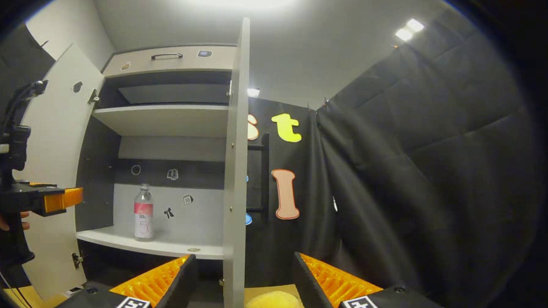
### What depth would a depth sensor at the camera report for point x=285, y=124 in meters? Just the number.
1.304

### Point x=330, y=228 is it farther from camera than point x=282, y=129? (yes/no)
No.

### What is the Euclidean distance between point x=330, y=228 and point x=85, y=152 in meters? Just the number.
1.215

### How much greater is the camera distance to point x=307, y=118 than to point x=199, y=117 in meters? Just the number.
0.869

